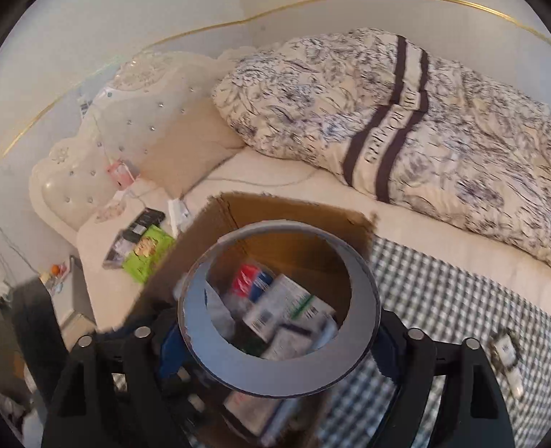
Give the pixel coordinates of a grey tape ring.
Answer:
(280, 375)

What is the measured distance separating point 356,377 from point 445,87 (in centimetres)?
83.2

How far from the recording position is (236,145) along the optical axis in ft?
2.491

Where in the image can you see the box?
[298,216]

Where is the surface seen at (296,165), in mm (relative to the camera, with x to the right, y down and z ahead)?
(60, -168, 620)

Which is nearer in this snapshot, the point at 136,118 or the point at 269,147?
the point at 269,147

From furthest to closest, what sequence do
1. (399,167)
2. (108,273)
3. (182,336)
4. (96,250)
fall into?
(96,250) → (108,273) → (399,167) → (182,336)

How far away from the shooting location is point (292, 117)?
0.622 meters

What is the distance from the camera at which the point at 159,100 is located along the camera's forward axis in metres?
0.867

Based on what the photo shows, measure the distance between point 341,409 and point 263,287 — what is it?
205 millimetres

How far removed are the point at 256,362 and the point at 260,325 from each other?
0.131 metres

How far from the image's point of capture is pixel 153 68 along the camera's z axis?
0.798m

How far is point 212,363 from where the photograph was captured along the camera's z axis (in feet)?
0.279

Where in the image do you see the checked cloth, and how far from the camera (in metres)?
(461, 292), 0.251 metres

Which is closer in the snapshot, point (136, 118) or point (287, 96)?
point (287, 96)

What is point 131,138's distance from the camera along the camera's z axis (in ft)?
2.701

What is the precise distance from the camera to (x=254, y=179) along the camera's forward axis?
24.19 inches

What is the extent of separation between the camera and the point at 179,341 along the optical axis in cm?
7.9

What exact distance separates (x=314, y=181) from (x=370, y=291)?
0.491 m

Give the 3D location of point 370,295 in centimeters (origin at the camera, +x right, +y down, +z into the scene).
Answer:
(4.1, 3.1, 8.7)
